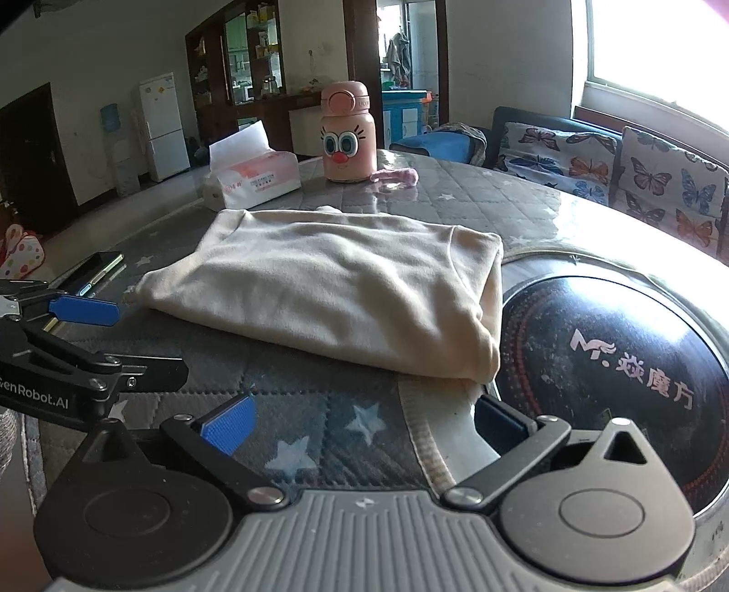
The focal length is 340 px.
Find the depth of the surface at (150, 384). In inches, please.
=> Roughly 5.8in from the viewpoint.
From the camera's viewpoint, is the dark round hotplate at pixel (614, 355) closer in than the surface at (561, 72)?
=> yes
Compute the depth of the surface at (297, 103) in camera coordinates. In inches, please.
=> I'd say 88.4in.
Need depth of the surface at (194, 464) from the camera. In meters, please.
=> Roughly 0.065m from the viewpoint.
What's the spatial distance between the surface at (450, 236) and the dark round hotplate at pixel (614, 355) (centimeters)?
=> Somewhere around 16.3cm.
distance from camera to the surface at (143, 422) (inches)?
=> About 6.7in.
